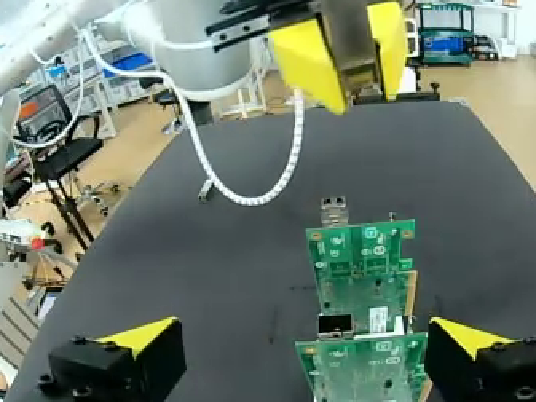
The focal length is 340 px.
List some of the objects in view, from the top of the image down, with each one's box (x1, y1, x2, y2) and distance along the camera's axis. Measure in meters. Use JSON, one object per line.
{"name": "black office chair", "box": [18, 85, 120, 249], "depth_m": 1.471}
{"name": "green circuit board", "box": [306, 220, 416, 333], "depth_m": 0.213}

